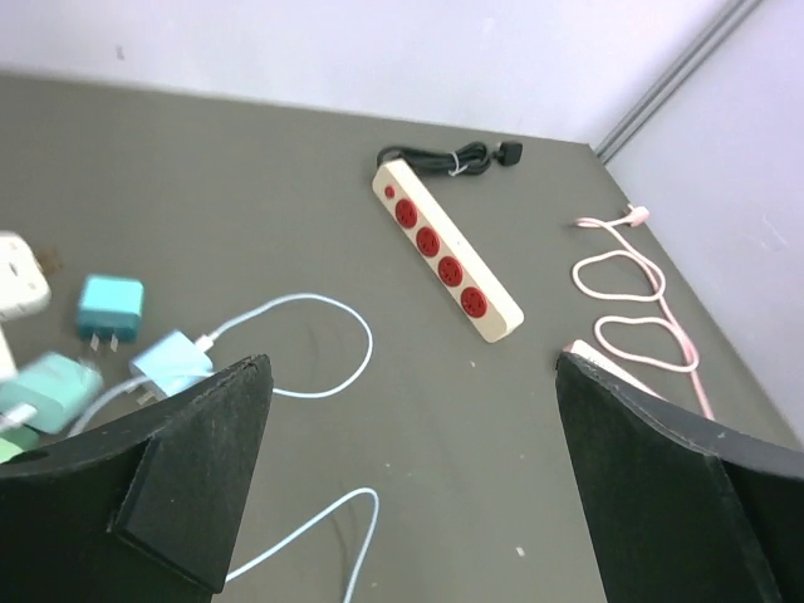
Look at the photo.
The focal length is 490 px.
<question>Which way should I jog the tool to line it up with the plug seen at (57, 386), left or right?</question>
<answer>The plug seen at (57, 386)? left.</answer>
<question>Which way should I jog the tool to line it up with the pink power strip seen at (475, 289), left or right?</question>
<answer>The pink power strip seen at (475, 289)? right.</answer>
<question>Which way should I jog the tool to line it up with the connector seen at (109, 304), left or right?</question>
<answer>The connector seen at (109, 304)? left.</answer>
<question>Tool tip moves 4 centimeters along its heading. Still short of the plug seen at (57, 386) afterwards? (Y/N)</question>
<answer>Y</answer>
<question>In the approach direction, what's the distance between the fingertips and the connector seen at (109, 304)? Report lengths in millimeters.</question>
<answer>156 millimeters along the approach axis.</answer>
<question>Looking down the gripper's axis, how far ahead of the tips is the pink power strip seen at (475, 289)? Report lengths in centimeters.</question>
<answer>Approx. 28.0 centimeters.</answer>
